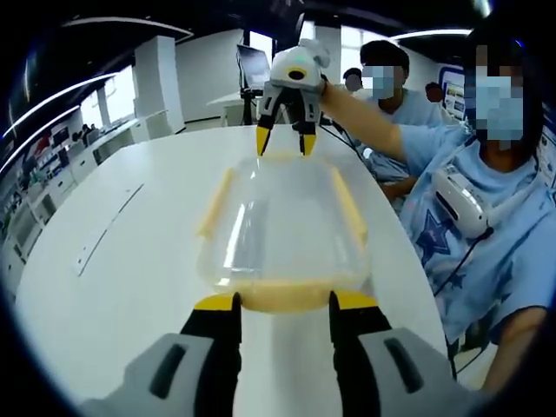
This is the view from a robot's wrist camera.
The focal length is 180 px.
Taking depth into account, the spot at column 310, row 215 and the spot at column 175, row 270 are 206 mm apart.
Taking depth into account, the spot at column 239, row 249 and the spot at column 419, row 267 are 247 mm apart.
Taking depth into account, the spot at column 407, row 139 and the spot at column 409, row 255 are 284 mm apart.
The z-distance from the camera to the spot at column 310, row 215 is 264 mm.
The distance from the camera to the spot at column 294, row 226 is 249 mm.
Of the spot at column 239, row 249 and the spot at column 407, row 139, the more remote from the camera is the spot at column 407, row 139.
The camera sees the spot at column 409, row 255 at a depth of 210 mm.
